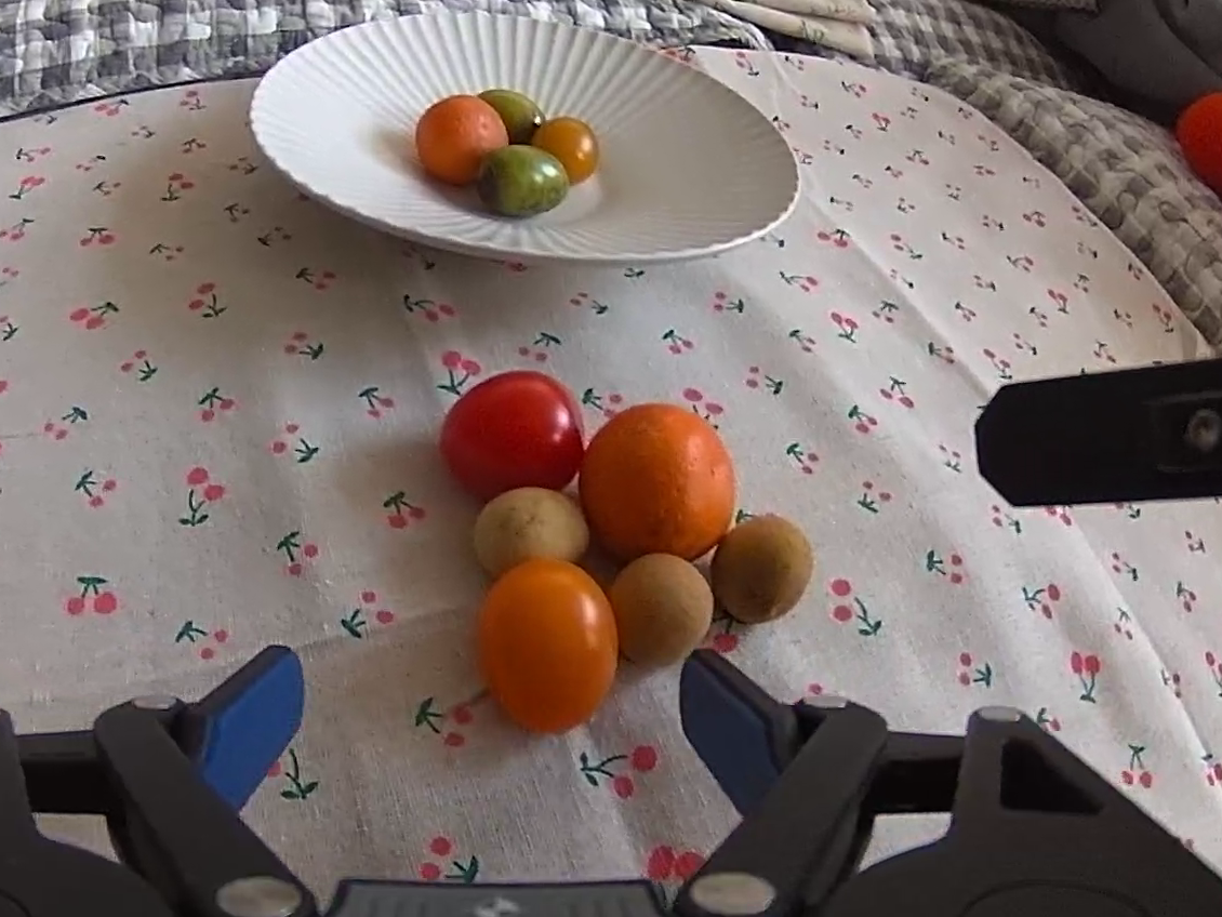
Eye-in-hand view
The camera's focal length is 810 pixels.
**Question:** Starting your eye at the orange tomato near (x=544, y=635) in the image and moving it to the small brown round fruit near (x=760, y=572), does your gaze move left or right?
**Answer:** right

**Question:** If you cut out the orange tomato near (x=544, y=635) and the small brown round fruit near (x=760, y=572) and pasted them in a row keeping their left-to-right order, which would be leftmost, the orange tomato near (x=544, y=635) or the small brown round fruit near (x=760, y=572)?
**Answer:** the orange tomato

